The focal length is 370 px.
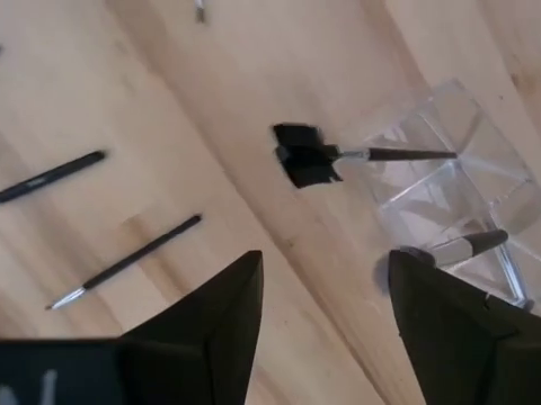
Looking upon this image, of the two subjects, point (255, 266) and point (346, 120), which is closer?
point (255, 266)

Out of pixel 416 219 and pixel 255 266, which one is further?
pixel 416 219

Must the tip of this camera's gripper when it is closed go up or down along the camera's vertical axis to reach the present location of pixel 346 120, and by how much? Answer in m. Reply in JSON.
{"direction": "up", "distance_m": 0.072}

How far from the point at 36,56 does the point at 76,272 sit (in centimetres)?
14.5

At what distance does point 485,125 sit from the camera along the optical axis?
0.727ft

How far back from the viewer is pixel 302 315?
0.867 feet

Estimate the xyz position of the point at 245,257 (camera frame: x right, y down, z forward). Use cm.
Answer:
(-0.7, 1.5, 10.1)

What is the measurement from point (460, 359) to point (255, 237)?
0.629ft

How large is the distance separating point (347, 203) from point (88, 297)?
7.84 inches

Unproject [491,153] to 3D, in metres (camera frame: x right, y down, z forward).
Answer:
(0.143, -0.032, 0.225)

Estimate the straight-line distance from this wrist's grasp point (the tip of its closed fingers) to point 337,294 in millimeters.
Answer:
160

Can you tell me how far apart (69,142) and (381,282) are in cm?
23.1

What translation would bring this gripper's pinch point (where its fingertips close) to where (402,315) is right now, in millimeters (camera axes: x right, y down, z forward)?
(17, 9, -17)

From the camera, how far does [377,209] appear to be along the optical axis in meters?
0.241

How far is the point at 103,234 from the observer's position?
0.853 feet

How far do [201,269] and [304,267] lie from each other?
7.3cm

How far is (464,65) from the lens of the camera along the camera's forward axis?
8.43 inches

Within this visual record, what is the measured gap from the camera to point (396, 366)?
0.886ft

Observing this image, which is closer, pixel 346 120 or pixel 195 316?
pixel 195 316

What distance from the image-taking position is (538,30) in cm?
20.6

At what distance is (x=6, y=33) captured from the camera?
0.231 meters

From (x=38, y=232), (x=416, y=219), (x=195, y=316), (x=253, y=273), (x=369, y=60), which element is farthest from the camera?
(x=38, y=232)

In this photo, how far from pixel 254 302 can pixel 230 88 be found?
170 millimetres

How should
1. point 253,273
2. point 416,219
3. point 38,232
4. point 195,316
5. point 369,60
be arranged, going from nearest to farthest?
point 195,316
point 253,273
point 369,60
point 416,219
point 38,232

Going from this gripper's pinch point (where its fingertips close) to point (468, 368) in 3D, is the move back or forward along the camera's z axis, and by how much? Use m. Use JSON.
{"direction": "back", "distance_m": 0.045}

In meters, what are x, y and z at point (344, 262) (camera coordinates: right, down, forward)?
(0.052, 0.042, 0.252)

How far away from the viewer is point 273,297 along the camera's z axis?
0.263 meters
